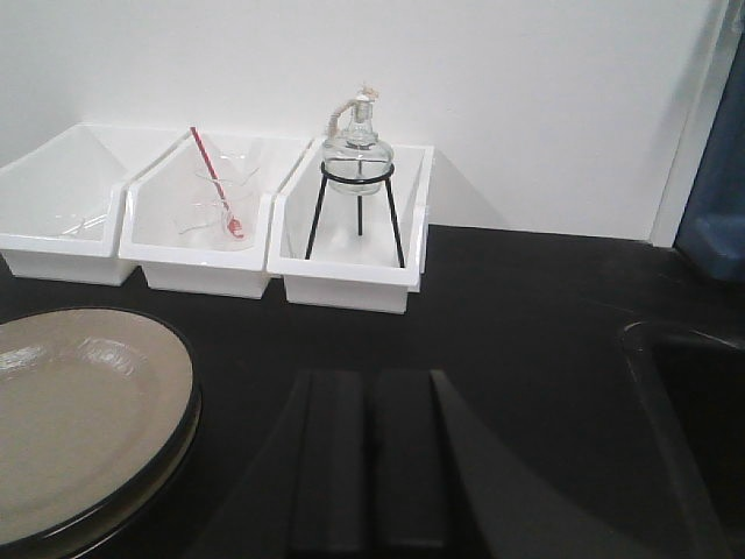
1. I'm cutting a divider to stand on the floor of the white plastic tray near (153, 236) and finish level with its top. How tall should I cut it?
Around 10.5 cm
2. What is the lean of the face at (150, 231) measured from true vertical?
Around 18 degrees
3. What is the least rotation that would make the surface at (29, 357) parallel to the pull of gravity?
Around 60 degrees
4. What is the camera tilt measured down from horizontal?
Around 34 degrees
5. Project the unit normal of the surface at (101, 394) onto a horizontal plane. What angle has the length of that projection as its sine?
Around 5 degrees
